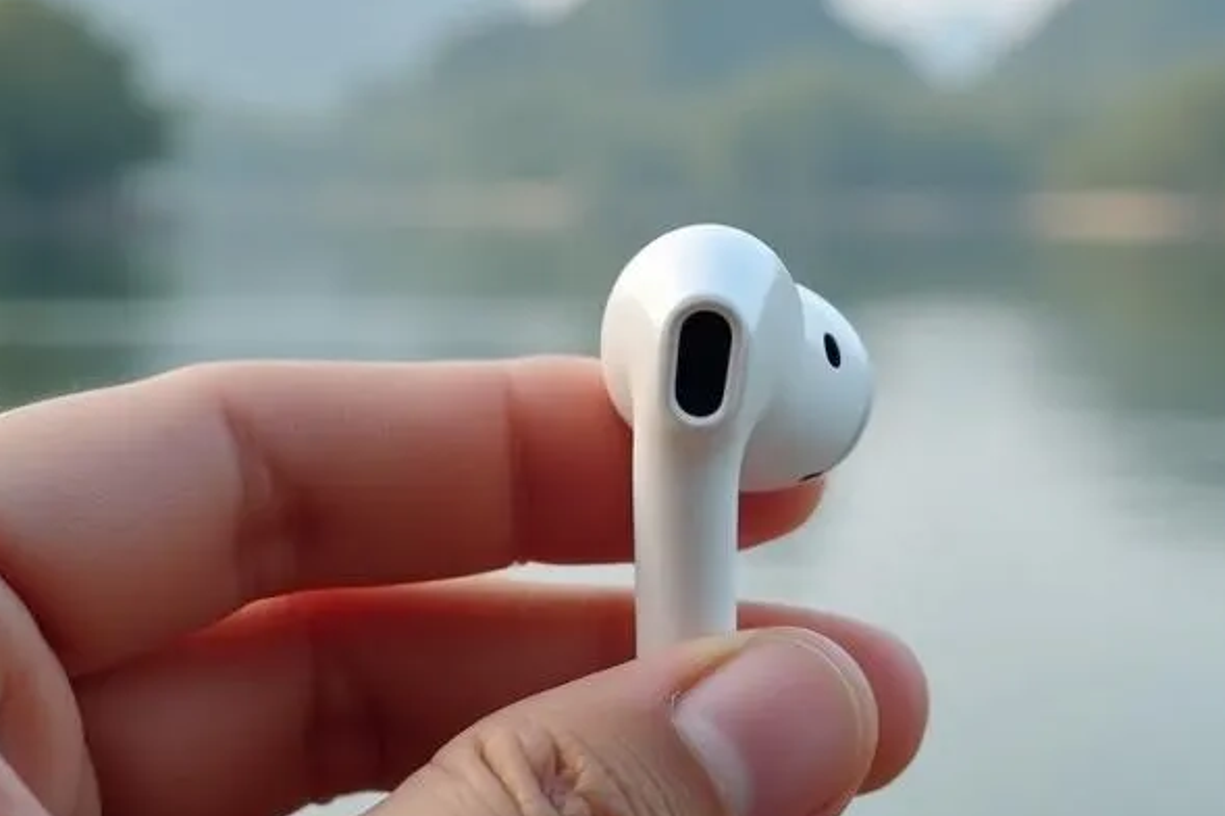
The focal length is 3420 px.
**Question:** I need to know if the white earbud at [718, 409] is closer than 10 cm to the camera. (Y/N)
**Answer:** N

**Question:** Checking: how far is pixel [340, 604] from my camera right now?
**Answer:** Roughly 25.1 cm

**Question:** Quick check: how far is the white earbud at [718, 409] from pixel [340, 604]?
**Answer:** Roughly 4.2 cm

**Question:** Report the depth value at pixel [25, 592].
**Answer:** Roughly 22.2 cm

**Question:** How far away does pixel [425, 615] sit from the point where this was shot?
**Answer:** Roughly 25.1 cm

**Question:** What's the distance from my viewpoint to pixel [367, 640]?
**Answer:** Roughly 25.2 cm

